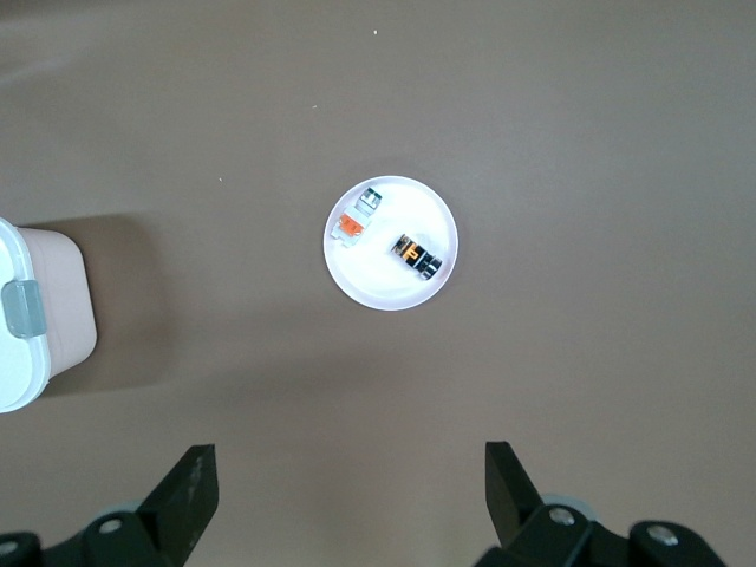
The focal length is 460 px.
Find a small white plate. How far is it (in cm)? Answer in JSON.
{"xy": [385, 284], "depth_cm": 65.3}
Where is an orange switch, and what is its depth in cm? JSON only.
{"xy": [415, 255], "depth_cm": 61.7}
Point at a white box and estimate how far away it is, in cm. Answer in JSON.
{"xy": [18, 343], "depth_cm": 52.0}
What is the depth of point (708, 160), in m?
0.617
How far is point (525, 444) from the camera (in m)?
0.672
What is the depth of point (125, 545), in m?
0.096
